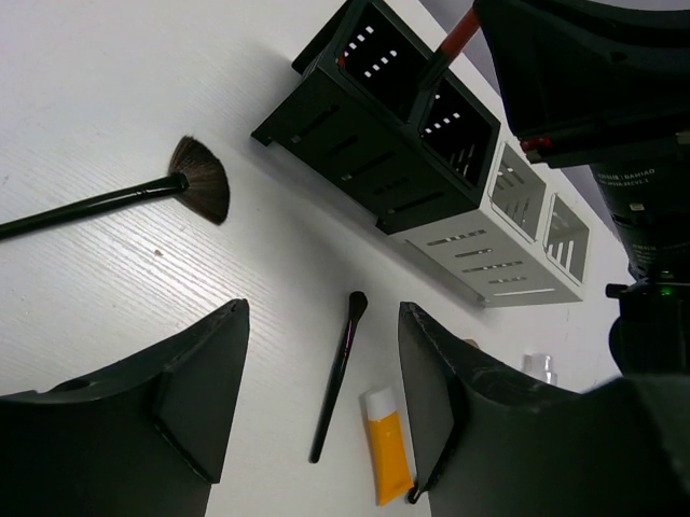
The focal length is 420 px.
Operator: How far off is point (178,194) from point (352,215)?
1: 0.10 m
2: 0.18 m
Robot: 2
Operator: How far off is point (583,289) from point (234,59)?
1: 0.44 m
2: 1.07 m
3: 0.69 m
Robot: 1
Operator: How far off is point (118,372) from point (155,63)?
1: 0.59 m
2: 0.23 m
3: 0.97 m
4: 0.37 m
Robot: 4
Operator: Say the depth of point (178,194).
1: 0.65 m
2: 0.36 m
Robot: 2
Operator: Next: point (234,59) or point (118,372), which is closer to the camera?
1: point (118,372)
2: point (234,59)
Robot: 1
Operator: Which is nearest the camera out of point (352,215) and point (155,63)?
1: point (352,215)
2: point (155,63)
Robot: 2
Operator: Let me know the depth of point (582,371).
1: 0.39 m
2: 0.68 m
Robot: 2
